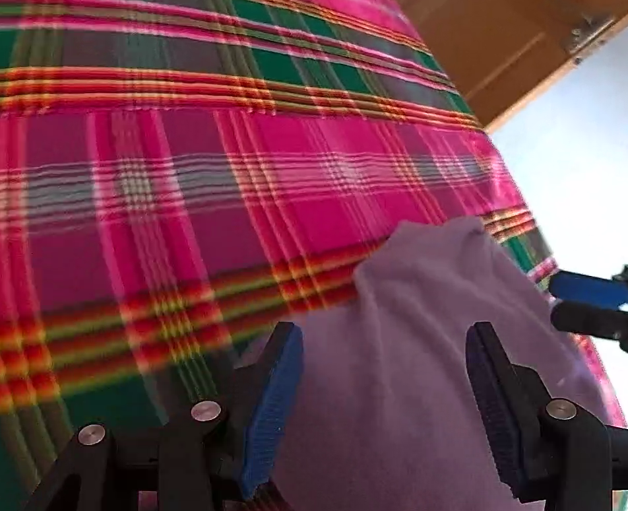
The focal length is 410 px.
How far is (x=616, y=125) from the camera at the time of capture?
100.5 cm

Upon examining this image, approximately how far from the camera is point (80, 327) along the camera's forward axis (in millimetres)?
136

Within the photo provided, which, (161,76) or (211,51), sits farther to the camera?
(211,51)

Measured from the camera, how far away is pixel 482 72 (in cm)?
112.6

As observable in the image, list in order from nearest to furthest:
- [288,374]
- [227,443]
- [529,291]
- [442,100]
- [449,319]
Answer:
1. [227,443]
2. [288,374]
3. [449,319]
4. [529,291]
5. [442,100]

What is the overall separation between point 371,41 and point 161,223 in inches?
13.39

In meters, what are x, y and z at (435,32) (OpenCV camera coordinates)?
(0.435, -0.846, 1.330)

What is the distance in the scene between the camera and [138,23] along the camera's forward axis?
0.719ft

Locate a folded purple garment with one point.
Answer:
[424, 432]

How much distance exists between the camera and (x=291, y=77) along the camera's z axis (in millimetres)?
282

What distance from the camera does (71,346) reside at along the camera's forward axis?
0.13 metres

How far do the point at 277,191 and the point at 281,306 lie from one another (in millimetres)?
67

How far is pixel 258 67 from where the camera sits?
0.871ft

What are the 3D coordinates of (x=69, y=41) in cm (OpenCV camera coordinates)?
(-15.0, -11.7, 18.2)

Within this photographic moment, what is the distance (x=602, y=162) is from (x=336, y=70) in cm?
118.5

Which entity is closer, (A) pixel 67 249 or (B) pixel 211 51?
(A) pixel 67 249

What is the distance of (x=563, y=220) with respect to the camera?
1.20 meters

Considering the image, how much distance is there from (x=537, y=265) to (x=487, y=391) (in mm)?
328
